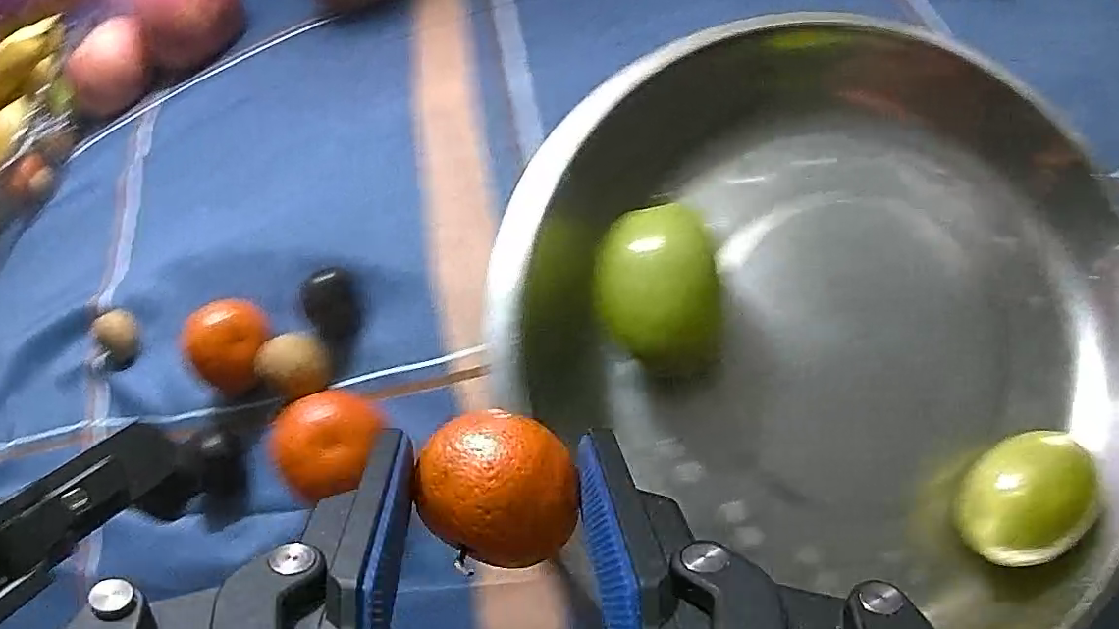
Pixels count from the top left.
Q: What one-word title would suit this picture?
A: Gripping
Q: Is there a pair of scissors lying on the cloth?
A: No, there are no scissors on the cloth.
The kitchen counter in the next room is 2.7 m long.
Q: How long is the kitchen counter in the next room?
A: 2.7 m
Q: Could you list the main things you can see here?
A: I can see a black and blue gripper, orange citrus fruits, two green fruits, a round metal pan, some small brown and dark round items, and a striped blue cloth.
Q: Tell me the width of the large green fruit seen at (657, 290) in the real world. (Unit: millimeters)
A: approximately 39 millimeters
